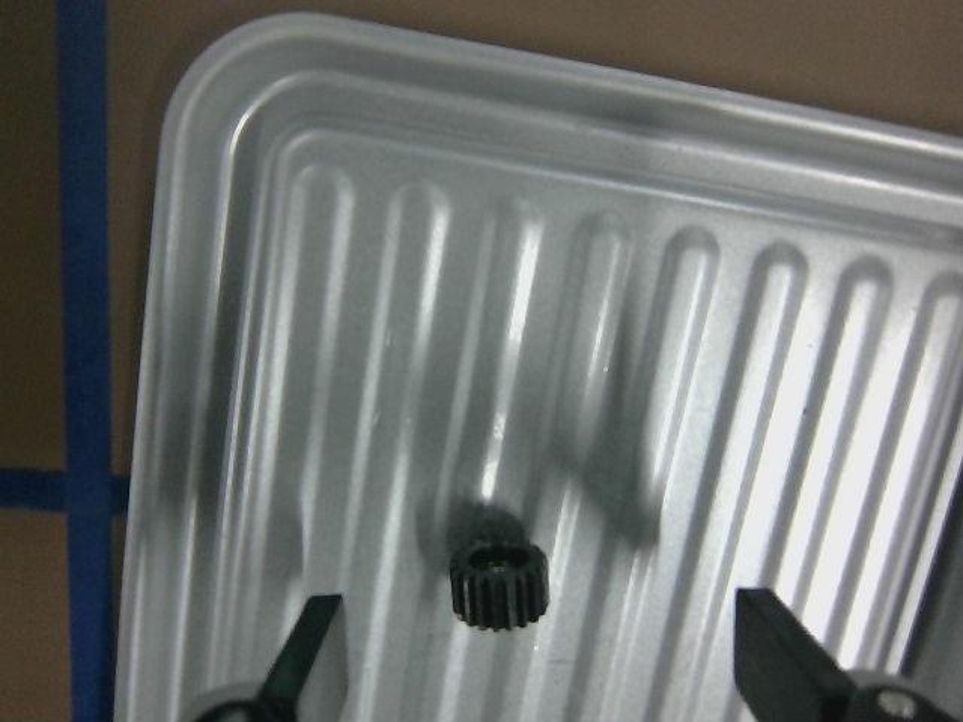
hand move to the metal tray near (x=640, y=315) - 2 centimetres to the right; 7 centimetres up; 1 centimetre forward
